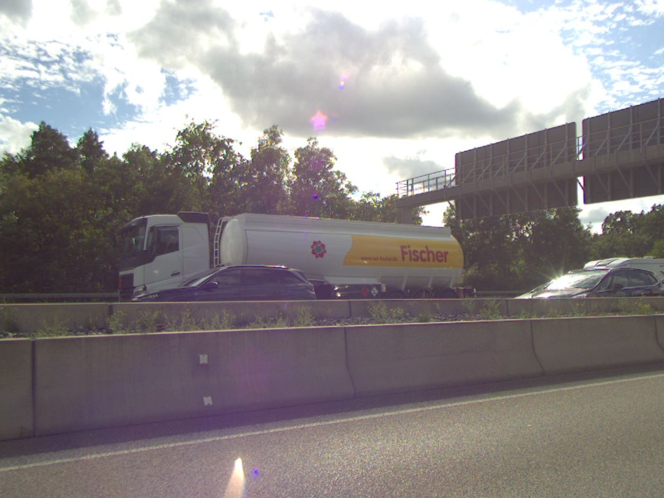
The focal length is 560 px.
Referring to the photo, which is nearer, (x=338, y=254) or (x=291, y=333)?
(x=291, y=333)

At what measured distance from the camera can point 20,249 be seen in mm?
29293

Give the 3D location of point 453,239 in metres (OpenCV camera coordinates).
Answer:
(4.81, -0.33, 22.90)

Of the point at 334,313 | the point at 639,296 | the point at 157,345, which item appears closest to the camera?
the point at 157,345

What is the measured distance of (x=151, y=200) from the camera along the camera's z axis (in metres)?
37.3

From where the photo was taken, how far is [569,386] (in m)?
7.67

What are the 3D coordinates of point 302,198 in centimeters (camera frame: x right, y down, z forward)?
(-229, -362, 4256)

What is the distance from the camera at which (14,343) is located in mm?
4872

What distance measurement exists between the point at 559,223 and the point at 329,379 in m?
52.5

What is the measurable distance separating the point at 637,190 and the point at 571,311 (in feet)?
68.7

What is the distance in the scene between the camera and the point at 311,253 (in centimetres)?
1902

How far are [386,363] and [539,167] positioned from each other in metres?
26.2

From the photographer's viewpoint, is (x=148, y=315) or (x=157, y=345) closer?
(x=157, y=345)

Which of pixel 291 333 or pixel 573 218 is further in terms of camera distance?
pixel 573 218

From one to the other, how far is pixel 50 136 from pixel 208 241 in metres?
42.2

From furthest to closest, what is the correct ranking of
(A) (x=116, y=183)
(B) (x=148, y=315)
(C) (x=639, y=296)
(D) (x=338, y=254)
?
(A) (x=116, y=183), (D) (x=338, y=254), (C) (x=639, y=296), (B) (x=148, y=315)

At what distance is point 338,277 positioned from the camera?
19680mm

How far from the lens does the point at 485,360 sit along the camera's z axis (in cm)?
813

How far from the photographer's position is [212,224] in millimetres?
16946

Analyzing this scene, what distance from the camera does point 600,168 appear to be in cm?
2915

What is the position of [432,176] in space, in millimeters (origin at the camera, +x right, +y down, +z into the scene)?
(6728, -4677, 38714)

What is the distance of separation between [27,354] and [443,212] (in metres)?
59.9

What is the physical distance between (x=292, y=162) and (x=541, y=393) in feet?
117
